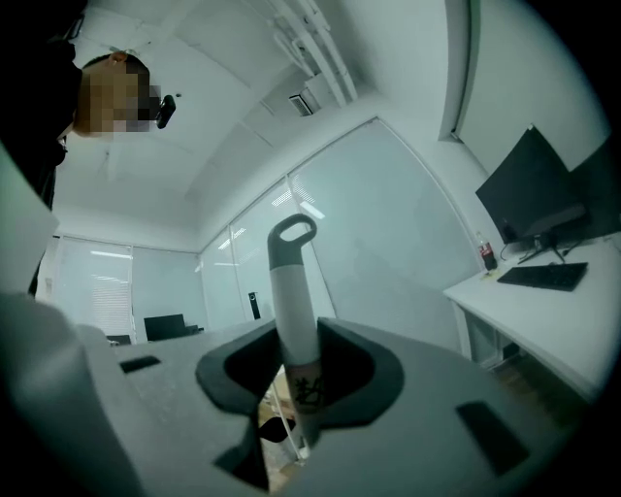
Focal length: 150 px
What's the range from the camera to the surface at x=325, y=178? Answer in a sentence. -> The range from the camera to the surface at x=325, y=178 is 1.27 m.
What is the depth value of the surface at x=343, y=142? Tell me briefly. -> The surface at x=343, y=142 is at a depth of 1.21 m.
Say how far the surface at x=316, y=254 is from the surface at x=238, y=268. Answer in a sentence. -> In the real scene, the surface at x=316, y=254 and the surface at x=238, y=268 are separated by 1.09 m, point to point.
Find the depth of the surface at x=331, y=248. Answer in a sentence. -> The photo places the surface at x=331, y=248 at a depth of 1.18 m.
